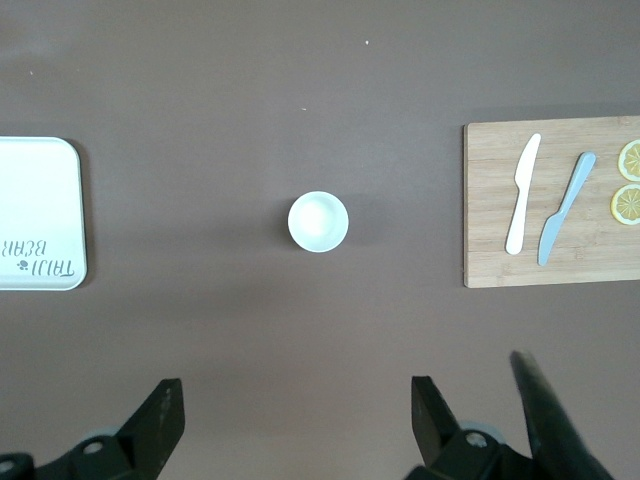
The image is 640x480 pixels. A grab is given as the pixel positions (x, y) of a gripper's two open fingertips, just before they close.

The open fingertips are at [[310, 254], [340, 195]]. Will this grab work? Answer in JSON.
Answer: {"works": true}

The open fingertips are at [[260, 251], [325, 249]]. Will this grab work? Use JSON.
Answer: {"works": false, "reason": "finger_hits_object"}

